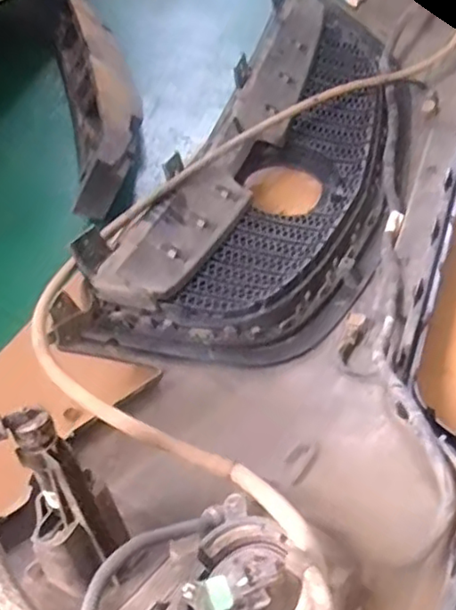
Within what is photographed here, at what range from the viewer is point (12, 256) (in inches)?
40.78

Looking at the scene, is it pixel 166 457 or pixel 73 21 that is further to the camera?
pixel 73 21

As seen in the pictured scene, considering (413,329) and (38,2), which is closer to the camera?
(413,329)

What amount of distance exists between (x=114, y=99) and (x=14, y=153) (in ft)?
0.731

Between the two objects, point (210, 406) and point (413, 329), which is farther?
point (413, 329)

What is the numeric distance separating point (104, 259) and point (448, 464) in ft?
1.542

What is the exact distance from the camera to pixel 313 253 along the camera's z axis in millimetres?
913

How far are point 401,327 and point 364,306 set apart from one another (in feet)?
0.275

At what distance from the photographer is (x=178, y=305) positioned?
2.627ft

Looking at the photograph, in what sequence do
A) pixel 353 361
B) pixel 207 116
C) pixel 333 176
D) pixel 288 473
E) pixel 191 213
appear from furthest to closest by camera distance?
1. pixel 207 116
2. pixel 333 176
3. pixel 191 213
4. pixel 353 361
5. pixel 288 473

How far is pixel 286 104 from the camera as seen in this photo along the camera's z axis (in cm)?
109.8

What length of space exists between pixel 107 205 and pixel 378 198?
44.4 cm

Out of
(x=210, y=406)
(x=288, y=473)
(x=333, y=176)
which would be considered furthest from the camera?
(x=333, y=176)

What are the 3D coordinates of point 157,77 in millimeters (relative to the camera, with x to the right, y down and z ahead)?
(-155, -500, 1392)

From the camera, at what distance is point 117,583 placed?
1.748 ft

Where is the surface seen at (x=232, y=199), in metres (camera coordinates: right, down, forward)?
(0.008, -0.164, 0.975)

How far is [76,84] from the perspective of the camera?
4.226 feet

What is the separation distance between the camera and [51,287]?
72.7cm

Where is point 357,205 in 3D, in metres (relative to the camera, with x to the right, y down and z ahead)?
(0.209, -0.160, 1.002)

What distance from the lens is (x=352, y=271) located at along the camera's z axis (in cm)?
94.1

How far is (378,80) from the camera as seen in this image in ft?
3.720

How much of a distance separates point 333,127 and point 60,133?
543mm

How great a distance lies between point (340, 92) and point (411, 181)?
0.207 m
